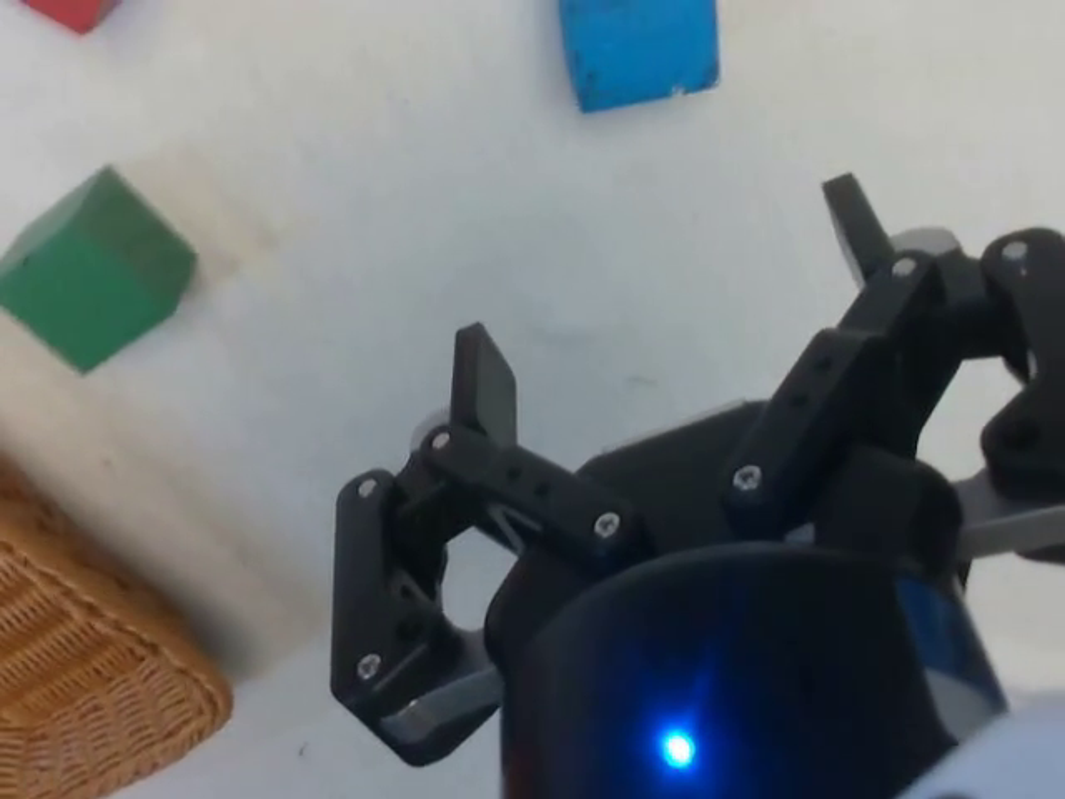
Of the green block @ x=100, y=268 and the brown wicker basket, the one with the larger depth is the brown wicker basket.
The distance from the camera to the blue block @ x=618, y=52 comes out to 34.0 cm.
